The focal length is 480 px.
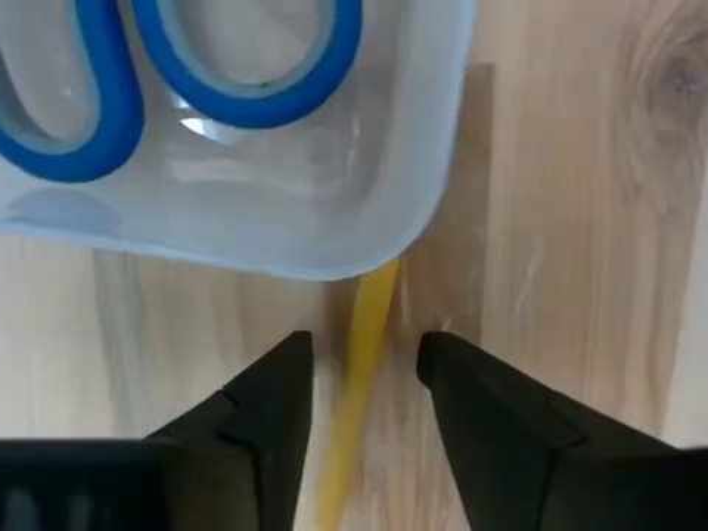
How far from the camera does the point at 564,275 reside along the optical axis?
0.096 metres

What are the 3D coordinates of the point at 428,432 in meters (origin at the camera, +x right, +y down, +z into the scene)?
(0.016, 0.036, 0.103)

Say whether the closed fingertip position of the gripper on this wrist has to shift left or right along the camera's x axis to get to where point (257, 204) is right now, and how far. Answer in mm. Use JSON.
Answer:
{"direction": "left", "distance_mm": 23}

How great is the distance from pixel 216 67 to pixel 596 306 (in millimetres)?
87

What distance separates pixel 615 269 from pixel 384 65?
6.0 cm

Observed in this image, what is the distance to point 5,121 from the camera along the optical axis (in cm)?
7.9

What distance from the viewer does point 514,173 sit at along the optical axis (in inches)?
3.57

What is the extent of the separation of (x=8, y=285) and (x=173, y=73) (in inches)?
2.02

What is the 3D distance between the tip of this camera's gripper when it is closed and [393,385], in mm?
12

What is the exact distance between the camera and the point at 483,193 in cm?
9.1

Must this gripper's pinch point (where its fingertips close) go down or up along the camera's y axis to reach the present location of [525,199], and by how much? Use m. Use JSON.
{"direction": "up", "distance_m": 0.033}

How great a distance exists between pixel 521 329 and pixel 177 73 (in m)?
0.081

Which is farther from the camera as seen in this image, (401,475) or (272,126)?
(401,475)

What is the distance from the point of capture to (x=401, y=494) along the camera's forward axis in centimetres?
10.6

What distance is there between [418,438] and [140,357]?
0.060m

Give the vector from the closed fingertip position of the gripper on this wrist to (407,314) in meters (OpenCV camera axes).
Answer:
(0.005, -0.010, -0.013)

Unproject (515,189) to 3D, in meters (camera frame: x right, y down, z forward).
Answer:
(0.030, -0.014, 0.091)

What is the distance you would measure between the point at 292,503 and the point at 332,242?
0.151 feet

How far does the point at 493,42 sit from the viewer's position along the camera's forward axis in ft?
0.280

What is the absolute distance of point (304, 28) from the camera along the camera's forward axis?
84mm

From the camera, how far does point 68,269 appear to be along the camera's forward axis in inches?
3.45

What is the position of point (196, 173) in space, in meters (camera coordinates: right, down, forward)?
(-0.029, -0.017, 0.087)

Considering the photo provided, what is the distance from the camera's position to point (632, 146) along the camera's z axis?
0.091m
